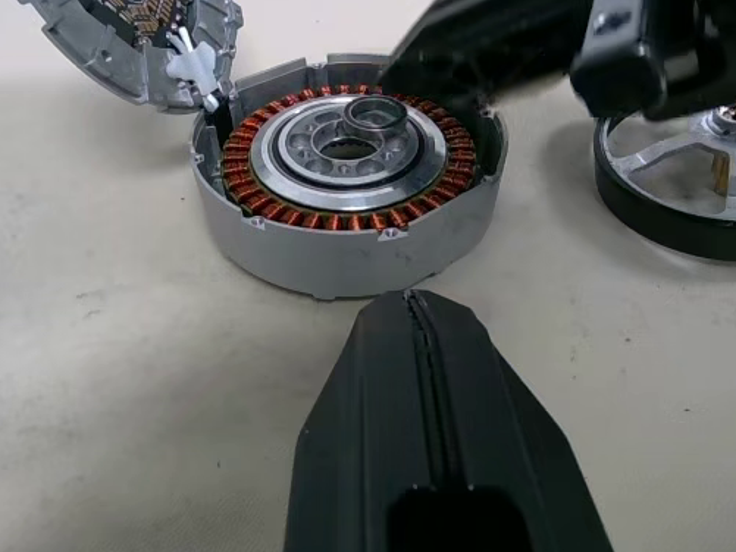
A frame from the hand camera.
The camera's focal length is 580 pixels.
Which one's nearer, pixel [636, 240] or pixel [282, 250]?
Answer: Pixel [282, 250] is in front.
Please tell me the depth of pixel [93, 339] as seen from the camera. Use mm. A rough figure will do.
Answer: About 152 millimetres.
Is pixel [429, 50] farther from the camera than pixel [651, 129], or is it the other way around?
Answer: It's pixel [651, 129].
